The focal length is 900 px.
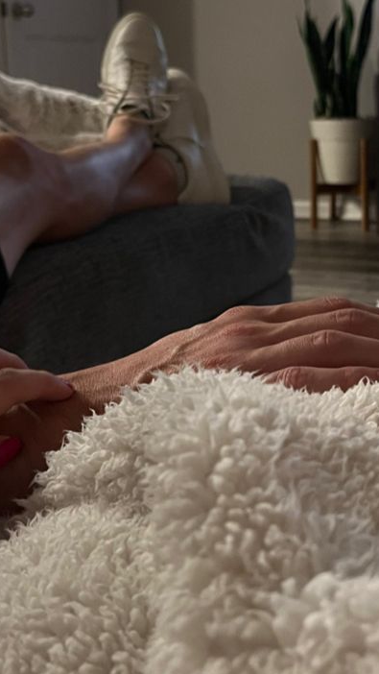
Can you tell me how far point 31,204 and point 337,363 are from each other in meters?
0.81

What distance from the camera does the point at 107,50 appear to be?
2240 millimetres

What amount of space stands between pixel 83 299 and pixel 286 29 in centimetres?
321

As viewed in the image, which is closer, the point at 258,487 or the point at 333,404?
the point at 258,487

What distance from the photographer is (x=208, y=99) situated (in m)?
4.32

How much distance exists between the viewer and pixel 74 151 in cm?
154

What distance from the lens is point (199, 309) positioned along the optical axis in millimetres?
1531

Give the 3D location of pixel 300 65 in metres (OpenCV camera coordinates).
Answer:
(0.52, -1.26, 4.11)

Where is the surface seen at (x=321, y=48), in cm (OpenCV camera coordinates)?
(57, -124, 380)

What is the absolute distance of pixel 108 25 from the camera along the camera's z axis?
4.32 m

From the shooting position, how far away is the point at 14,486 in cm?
52

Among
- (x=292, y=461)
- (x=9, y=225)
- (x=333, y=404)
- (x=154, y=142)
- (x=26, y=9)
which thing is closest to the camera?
(x=292, y=461)

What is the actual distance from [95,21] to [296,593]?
4246 millimetres

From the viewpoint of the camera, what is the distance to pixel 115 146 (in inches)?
65.5

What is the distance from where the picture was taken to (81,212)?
4.69ft

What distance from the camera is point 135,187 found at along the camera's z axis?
5.60 feet

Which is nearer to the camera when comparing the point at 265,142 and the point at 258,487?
the point at 258,487

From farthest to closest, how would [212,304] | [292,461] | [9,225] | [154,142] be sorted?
1. [154,142]
2. [212,304]
3. [9,225]
4. [292,461]

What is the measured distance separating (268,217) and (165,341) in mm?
1218

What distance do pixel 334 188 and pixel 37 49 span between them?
56.7 inches

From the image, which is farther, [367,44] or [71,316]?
[367,44]

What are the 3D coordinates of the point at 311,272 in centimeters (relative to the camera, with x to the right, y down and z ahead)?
(43, -23, 316)

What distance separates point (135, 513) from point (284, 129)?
3985 millimetres
